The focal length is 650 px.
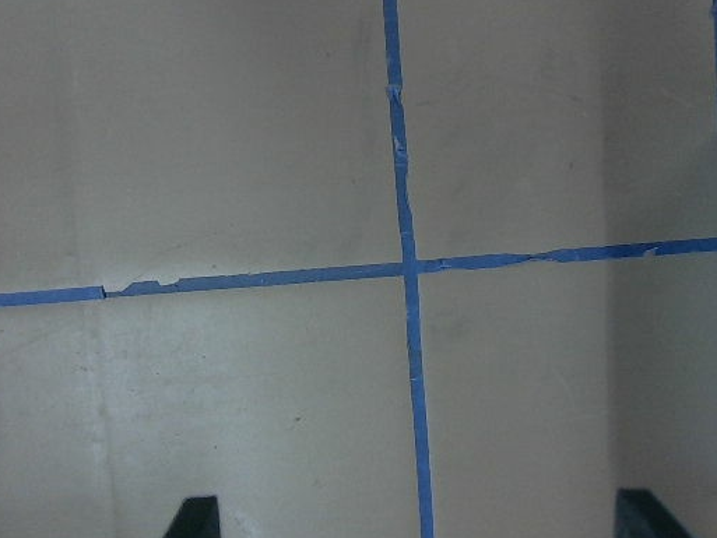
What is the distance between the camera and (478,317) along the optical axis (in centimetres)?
48.3

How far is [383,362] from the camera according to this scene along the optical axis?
48.9cm

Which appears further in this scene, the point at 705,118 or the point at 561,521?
the point at 561,521

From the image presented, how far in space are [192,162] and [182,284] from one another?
91mm

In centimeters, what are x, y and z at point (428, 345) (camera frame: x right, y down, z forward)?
(5.3, 5.8, 48.6)

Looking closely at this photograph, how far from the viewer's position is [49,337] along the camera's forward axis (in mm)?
497

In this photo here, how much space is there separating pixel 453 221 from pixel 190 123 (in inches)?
8.15

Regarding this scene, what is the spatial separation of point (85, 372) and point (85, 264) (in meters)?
0.083

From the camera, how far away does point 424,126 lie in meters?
0.473

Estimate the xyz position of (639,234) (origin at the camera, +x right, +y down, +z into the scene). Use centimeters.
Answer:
(20.7, -2.6, 47.3)

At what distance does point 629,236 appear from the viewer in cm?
47.3

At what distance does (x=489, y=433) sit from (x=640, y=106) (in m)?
0.266

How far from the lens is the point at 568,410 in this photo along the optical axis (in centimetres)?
48.6

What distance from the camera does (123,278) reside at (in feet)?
1.611

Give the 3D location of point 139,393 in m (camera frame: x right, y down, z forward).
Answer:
(-0.168, 0.095, 0.498)

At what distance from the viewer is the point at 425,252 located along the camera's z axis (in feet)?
1.576

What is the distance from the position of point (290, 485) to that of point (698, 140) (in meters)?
0.399

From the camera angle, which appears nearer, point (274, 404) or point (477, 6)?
point (477, 6)

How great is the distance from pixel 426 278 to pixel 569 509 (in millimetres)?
209

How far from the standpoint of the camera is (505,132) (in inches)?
18.53
